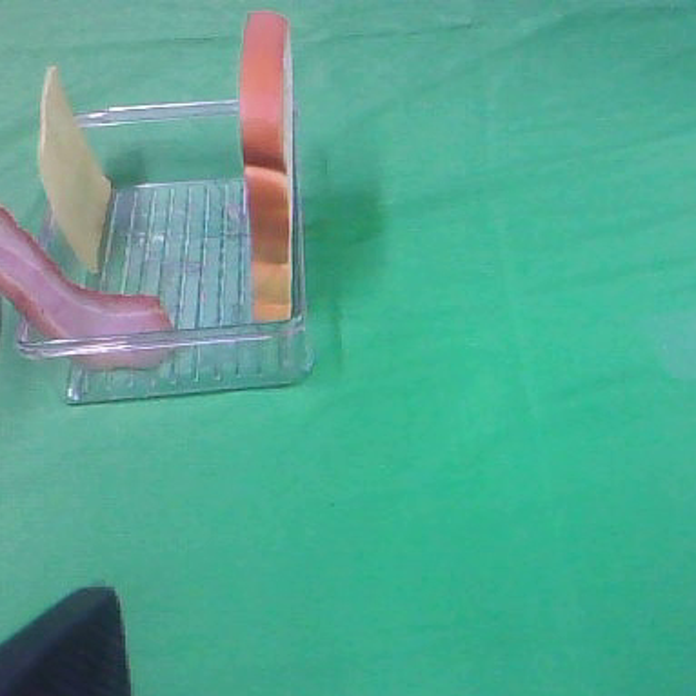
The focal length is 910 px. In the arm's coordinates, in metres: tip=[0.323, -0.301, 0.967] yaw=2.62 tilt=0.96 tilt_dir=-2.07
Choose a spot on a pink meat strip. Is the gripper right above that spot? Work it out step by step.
Pink meat strip: pixel (4, 253)
Going straight down, the gripper lands: below the image
Error right in the image ≈ -0.189 m
Error up in the image ≈ 0.248 m
Image right, in the arm's axes = (cos(yaw), sin(yaw)) = (cos(2.62), sin(2.62)) = (-0.867, 0.498)
Image up, in the arm's axes = (-sin(yaw), cos(yaw)) = (-0.498, -0.867)
Move = error right * image right + error up * image up = -0.189 * (-0.867, 0.498) + 0.248 * (-0.498, -0.867) = (0.040, -0.309) m
New position = tip + move = (0.323, -0.301) + (0.040, -0.309) = (0.363, -0.610) m
Length of the move = sqrt(0.040^2 + (-0.309)^2) = 0.312 m
Lined up (within 0.02 m)? 0.312 >= 0.02, so no
